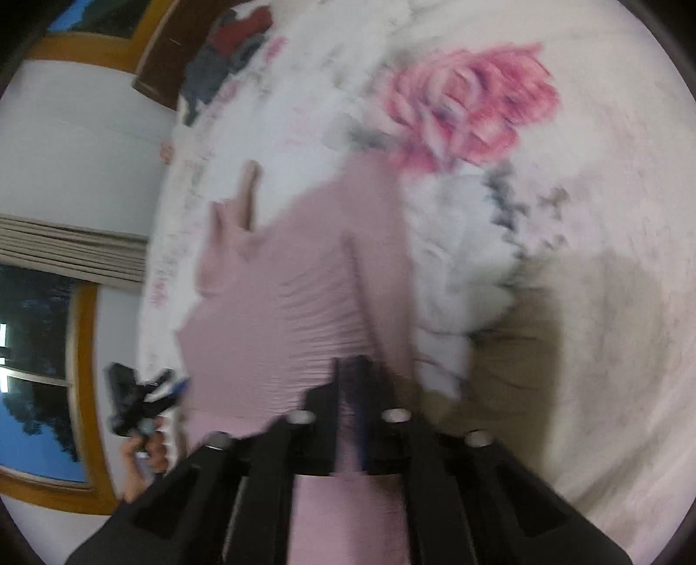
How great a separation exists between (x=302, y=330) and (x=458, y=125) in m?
0.15

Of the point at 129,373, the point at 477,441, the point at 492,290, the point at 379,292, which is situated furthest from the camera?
the point at 129,373

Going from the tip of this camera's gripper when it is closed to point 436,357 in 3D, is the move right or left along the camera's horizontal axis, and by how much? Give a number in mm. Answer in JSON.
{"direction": "right", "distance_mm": 33}

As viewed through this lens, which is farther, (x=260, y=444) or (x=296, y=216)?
(x=296, y=216)

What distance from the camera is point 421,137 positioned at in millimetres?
111

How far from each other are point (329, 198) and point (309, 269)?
4.7cm

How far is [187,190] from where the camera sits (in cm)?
59.9

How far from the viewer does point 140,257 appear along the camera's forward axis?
1.18m

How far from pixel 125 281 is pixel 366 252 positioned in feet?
5.24

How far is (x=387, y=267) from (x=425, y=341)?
0.04 metres

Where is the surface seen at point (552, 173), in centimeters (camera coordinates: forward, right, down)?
(6.6, 7.2, -4.3)

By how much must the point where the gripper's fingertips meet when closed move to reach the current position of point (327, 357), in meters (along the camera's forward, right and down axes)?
(0.027, -0.013, 0.000)

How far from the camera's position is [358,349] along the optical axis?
13.4 centimetres

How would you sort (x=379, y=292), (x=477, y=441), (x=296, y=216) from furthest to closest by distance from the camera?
1. (x=296, y=216)
2. (x=379, y=292)
3. (x=477, y=441)

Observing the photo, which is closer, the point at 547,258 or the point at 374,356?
the point at 547,258

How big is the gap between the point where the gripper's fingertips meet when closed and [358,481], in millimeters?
73

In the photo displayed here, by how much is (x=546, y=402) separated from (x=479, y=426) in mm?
26

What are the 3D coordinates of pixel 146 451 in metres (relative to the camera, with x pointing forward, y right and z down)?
(0.292, -0.337, 0.259)

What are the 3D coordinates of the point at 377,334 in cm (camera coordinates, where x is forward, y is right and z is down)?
(12.3, 1.4, 1.8)

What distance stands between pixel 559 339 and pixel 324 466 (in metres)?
0.08

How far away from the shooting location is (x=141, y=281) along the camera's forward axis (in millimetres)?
1178

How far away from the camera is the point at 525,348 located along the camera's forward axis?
72 mm

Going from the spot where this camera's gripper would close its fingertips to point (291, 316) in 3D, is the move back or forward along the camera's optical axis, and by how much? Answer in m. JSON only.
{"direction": "forward", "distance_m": 0.059}

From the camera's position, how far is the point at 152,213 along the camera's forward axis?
1.36 metres

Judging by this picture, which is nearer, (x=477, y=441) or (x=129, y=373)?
(x=477, y=441)

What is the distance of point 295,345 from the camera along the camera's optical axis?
183 millimetres

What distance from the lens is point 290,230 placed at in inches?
7.66
